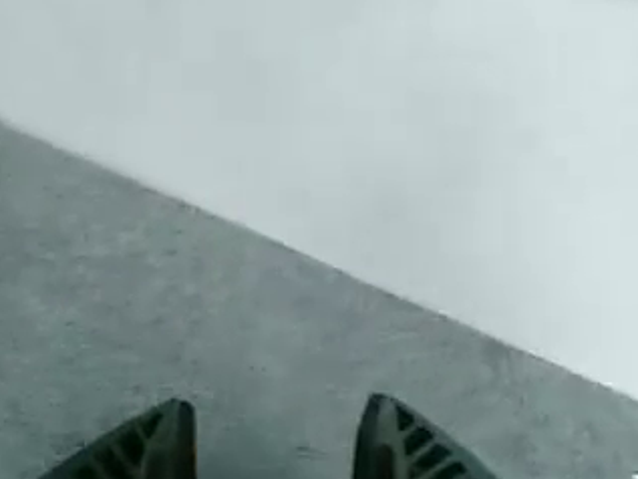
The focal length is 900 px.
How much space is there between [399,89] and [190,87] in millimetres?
148

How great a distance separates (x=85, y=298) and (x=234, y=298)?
0.09 meters

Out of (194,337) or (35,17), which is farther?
(35,17)

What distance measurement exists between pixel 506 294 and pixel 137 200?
0.824ft

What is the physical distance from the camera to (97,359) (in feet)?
1.57

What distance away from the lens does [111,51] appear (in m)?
0.57

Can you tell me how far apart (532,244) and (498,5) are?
4.75 inches

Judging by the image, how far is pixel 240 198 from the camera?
0.57 meters

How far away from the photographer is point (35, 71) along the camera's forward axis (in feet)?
2.06

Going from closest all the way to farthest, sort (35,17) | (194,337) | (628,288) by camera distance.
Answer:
(628,288) → (194,337) → (35,17)

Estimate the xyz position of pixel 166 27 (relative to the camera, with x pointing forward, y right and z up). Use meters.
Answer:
(0.528, -0.089, 0.124)

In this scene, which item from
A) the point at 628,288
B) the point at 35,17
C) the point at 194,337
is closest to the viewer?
the point at 628,288

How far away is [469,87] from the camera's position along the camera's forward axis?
429 mm

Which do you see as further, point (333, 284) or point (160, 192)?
point (160, 192)

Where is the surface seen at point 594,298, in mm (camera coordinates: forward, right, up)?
(449, 134, -29)

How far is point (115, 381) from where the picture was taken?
1.531 ft

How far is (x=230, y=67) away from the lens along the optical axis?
1.686 feet

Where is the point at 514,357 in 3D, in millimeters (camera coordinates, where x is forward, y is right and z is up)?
(485, 103, -62)

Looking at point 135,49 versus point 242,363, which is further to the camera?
point 135,49

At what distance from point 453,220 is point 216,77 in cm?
16.2

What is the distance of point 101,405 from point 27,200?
197mm

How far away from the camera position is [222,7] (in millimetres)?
493

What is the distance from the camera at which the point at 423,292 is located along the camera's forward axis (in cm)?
51.4
